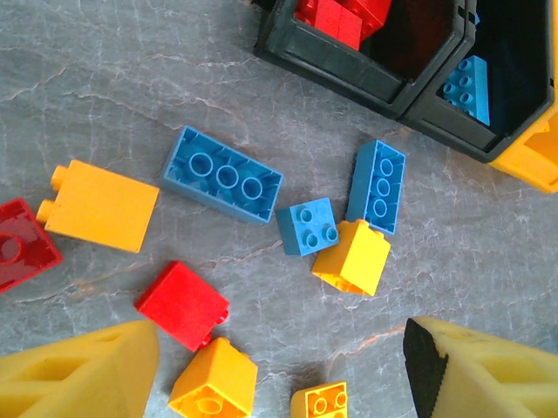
What's the 3D distance the point at (240, 231) to the point at (95, 387) in cm?
15.1cm.
Which one is farther, camera-wise: the point at (379, 263) or the point at (433, 203)?
The point at (433, 203).
The point at (240, 231) and the point at (325, 103): which of them is farther from the lens?
The point at (325, 103).
Say the depth of the point at (72, 357). In cm, please.
7.2cm.
the depth at the point at (95, 387) in cm?
6.6cm.
Need depth of the point at (440, 63) from the camera. In cm, please.
22.7cm.
